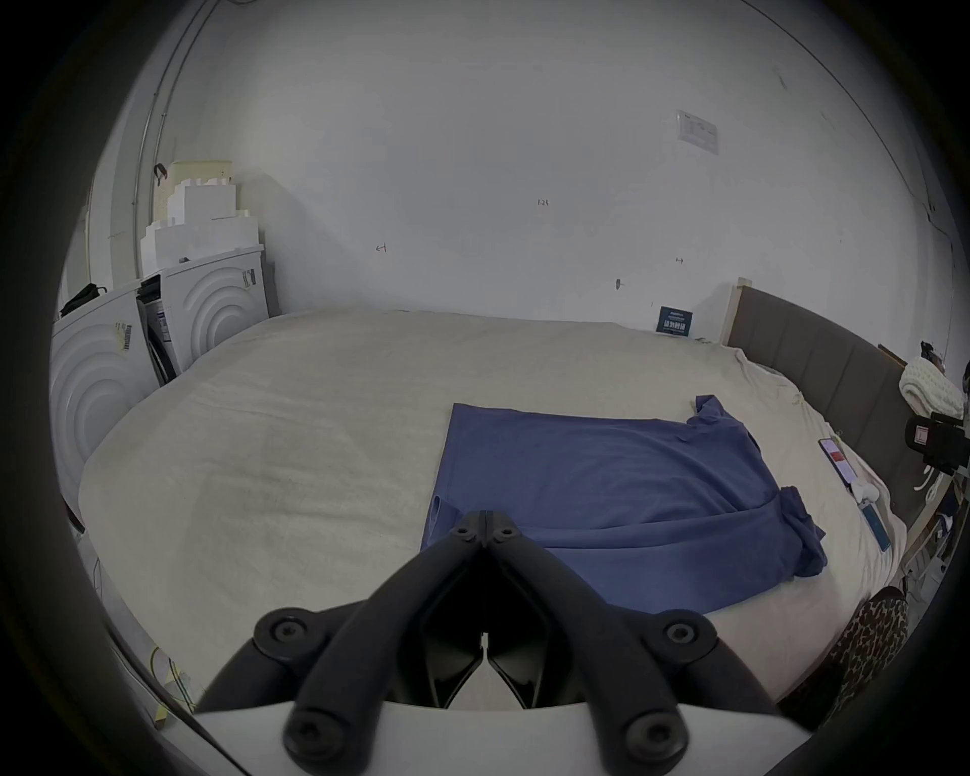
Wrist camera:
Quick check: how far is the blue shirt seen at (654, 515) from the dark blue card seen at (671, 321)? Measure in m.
~1.089 m

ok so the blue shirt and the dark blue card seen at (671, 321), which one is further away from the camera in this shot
the dark blue card

